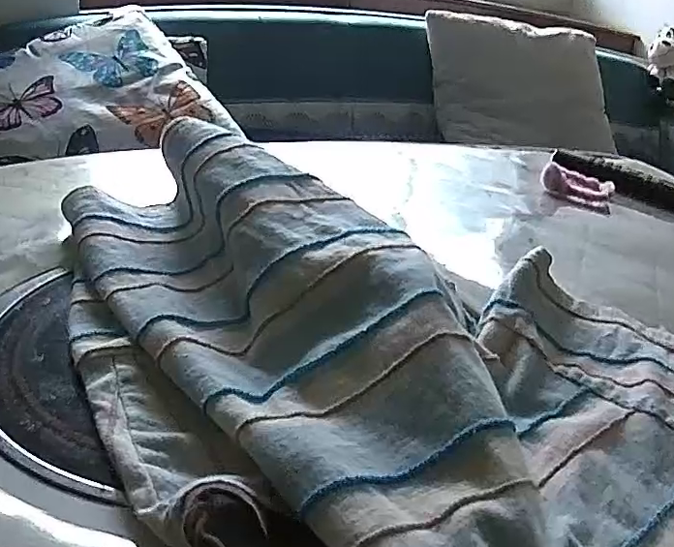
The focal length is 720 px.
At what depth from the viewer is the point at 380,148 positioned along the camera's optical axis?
27.44 inches

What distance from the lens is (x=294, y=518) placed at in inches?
8.84

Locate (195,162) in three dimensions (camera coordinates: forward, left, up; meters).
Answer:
(0.423, 0.082, 0.068)

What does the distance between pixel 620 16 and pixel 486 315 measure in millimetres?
2897

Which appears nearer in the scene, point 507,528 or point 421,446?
point 507,528

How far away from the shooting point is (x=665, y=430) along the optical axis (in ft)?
0.962

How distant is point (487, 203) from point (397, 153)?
14.1cm

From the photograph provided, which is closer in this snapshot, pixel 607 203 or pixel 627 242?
pixel 627 242

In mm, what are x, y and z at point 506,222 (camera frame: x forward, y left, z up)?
(540, -129, 43)

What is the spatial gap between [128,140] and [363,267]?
1.303 meters

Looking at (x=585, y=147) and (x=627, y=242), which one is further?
(x=585, y=147)

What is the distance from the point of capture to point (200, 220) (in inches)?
15.83

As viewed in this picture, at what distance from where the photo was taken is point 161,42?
5.603ft

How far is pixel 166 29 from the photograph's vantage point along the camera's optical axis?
184.1 centimetres

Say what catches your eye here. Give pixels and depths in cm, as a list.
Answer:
- round dark inset plate (24, 385): 29.3 cm

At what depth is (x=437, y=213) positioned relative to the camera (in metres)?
0.537

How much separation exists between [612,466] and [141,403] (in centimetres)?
19.4

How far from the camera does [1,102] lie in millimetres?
1458
